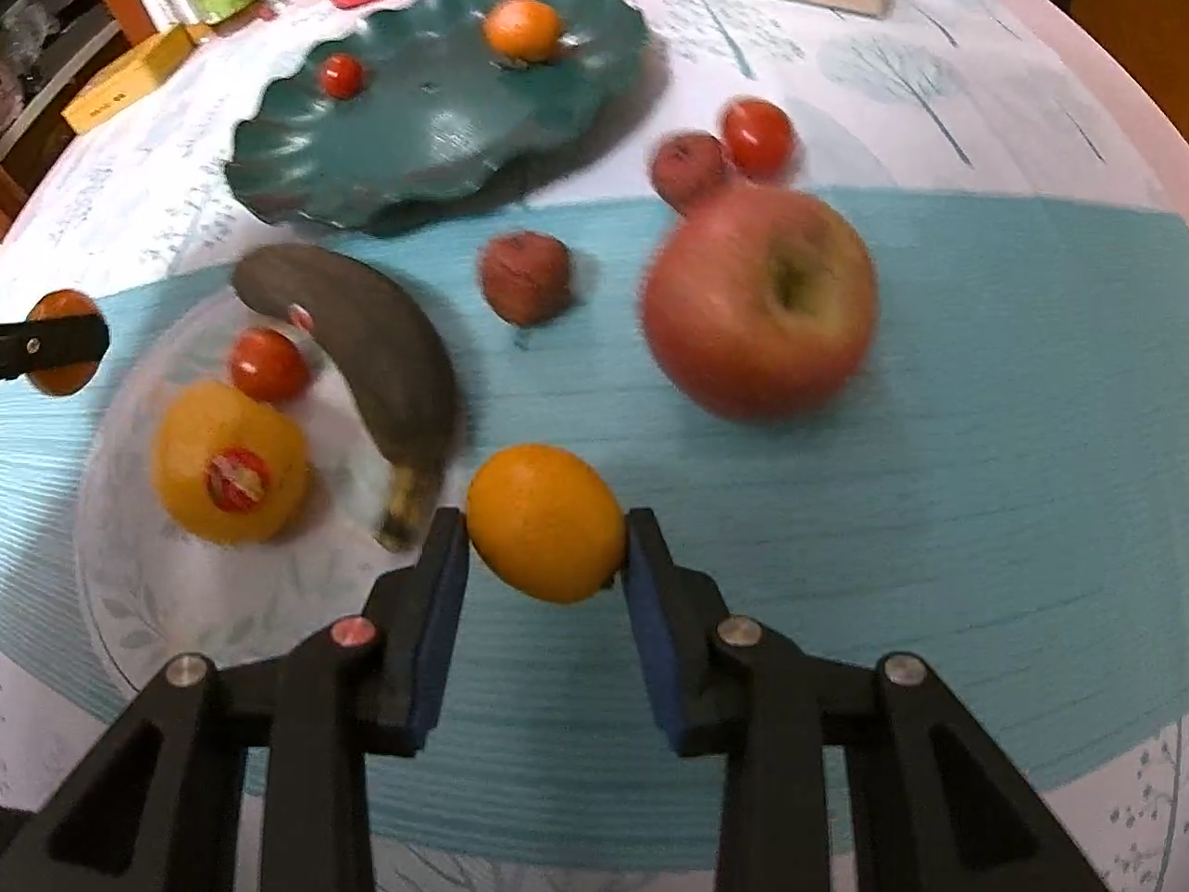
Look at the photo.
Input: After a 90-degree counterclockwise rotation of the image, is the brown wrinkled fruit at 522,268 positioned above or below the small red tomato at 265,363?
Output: above
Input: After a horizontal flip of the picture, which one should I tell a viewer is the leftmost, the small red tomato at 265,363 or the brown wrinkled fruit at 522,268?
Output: the brown wrinkled fruit
